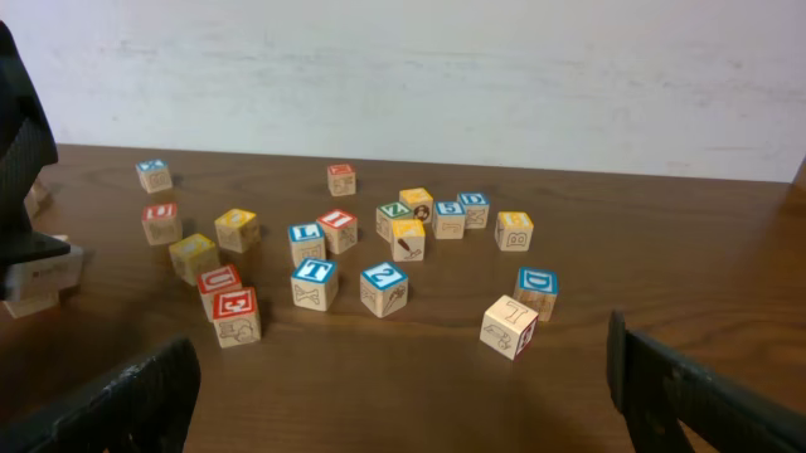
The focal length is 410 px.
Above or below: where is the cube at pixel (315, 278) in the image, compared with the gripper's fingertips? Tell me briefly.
In the image, the cube at pixel (315, 278) is above the gripper's fingertips.
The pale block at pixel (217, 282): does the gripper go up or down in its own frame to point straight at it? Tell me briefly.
You'd move down.
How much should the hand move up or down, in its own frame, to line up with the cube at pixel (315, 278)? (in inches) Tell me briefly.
The gripper should go 4.2 inches down.
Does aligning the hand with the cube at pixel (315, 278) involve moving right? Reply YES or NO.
NO
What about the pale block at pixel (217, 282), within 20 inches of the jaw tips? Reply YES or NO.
YES
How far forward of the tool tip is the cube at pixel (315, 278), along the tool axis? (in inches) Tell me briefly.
Close to 8.3 inches.
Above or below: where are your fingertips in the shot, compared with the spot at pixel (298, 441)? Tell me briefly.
The fingertips appear above the spot at pixel (298, 441) in the shot.
